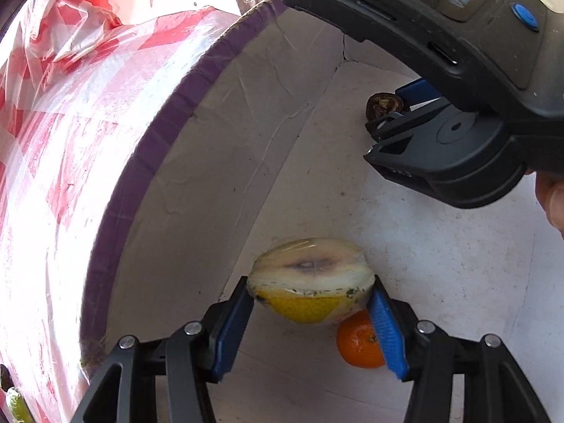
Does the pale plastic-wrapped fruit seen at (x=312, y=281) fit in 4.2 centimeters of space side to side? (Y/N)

N

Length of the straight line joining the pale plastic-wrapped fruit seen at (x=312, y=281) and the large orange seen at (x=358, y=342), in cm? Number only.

5.3

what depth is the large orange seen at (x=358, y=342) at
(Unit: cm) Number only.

12.1

